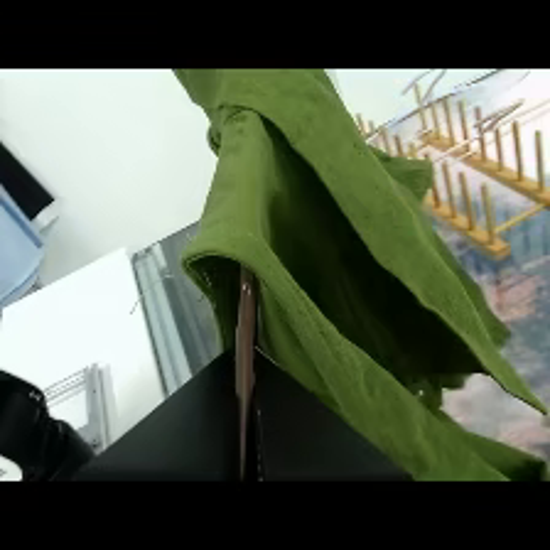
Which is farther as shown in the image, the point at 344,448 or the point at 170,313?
the point at 170,313

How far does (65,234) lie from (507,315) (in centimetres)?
86.8

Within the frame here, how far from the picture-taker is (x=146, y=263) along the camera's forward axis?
1066mm

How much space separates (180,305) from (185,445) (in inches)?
31.68

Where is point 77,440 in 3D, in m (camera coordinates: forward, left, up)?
(0.631, 0.181, -0.153)

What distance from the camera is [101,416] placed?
0.764m

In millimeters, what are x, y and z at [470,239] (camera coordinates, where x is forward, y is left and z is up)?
(737, -302, 85)

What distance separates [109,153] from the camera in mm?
1065

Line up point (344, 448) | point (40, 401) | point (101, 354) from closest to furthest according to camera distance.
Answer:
1. point (344, 448)
2. point (40, 401)
3. point (101, 354)

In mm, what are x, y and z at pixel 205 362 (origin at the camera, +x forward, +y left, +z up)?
(770, 46, -79)

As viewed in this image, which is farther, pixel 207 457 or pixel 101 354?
pixel 101 354

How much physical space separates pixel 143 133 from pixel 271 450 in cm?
102.7

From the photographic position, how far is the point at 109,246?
1.183 meters

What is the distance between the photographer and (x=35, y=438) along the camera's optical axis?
1.911 feet

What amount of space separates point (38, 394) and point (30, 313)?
0.556 metres

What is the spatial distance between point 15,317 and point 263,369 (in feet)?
3.524

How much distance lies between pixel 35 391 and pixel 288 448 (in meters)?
0.542

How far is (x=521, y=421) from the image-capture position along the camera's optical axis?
51.2 centimetres

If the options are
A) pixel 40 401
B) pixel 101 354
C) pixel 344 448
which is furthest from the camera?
pixel 101 354

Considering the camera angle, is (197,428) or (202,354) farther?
(202,354)

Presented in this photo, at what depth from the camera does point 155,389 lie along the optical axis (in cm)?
76.8

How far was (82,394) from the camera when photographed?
825mm

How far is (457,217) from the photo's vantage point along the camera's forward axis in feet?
2.520
